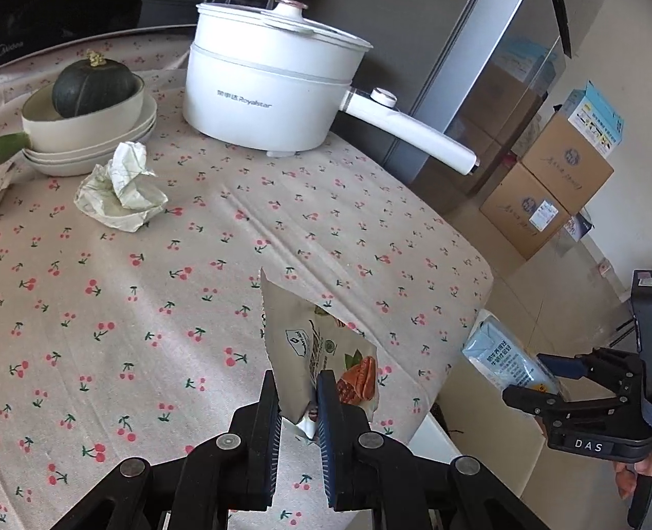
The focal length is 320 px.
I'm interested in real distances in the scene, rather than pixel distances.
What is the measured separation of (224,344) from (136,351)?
6.5cm

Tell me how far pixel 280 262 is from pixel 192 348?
11.1 centimetres

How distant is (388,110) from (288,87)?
0.482 ft

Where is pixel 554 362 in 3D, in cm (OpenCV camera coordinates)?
(19.6, 7.5, 20.5)

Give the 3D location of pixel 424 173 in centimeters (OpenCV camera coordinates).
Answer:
(19.6, -18.4, 59.0)

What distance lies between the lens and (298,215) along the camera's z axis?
1.089 ft

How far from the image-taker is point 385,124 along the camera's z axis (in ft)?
1.32

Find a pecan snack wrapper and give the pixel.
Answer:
[316,364]

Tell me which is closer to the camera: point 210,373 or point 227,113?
point 210,373

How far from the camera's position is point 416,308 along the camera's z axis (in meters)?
0.30

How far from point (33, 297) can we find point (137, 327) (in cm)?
10.2

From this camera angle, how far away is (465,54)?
0.41m

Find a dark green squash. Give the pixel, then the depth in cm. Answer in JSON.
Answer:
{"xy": [97, 84], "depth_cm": 22.6}

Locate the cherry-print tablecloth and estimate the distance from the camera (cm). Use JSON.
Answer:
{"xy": [105, 313], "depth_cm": 19.2}

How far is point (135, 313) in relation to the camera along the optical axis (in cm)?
20.2

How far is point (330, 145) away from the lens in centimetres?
48.0

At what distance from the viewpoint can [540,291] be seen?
3.825ft

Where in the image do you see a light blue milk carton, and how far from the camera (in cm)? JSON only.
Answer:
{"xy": [506, 359], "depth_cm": 21.7}

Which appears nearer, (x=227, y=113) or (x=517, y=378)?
(x=517, y=378)

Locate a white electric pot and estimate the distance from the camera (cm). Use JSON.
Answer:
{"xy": [269, 76], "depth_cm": 30.3}

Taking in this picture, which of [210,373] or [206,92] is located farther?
[206,92]

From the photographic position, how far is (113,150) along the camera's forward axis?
10.18 inches
